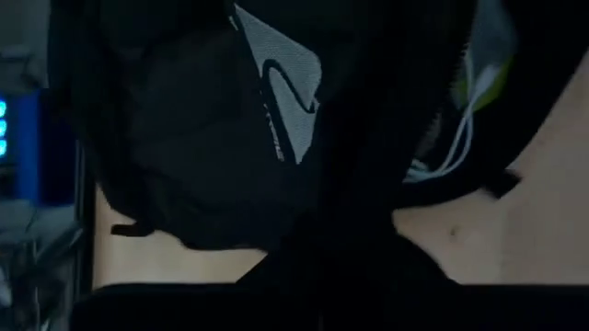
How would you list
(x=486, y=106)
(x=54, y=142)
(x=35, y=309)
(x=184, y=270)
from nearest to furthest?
(x=486, y=106) → (x=184, y=270) → (x=54, y=142) → (x=35, y=309)

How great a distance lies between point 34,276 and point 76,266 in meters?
2.234

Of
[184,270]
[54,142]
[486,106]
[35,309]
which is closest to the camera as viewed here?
[486,106]

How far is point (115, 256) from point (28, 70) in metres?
2.428

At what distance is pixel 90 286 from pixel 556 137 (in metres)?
0.609

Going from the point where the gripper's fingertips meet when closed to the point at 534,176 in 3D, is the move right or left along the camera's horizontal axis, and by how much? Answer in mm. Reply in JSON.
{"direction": "right", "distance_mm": 191}

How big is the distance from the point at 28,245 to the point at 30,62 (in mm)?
1269

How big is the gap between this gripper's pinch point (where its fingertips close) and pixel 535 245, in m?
0.244

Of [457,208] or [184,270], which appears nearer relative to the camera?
[457,208]

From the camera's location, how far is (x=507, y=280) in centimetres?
25.9

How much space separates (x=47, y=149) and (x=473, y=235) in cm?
140.4

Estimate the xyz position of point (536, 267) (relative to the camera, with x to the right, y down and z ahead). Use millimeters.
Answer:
(204, 84, 251)

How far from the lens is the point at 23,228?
2095 mm

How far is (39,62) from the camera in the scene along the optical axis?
6.637 feet

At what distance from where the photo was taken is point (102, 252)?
44.7 centimetres

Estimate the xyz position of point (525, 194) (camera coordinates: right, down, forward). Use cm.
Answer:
(19.6, 2.2, 25.3)

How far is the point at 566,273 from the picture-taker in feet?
0.799

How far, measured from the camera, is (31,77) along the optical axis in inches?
80.85

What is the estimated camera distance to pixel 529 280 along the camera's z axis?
0.253m

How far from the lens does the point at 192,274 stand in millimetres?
386

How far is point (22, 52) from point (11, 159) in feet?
2.529

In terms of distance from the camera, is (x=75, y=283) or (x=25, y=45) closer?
(x=75, y=283)

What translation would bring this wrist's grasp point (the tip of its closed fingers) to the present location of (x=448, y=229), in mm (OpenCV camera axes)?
(131, 38, 166)

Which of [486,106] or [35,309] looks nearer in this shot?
[486,106]

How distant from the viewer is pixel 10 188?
2.105 m

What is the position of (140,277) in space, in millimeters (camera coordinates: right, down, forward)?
(-223, 155, 421)

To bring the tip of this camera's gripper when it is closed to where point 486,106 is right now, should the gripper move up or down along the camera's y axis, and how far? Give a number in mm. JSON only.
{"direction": "up", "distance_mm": 72}
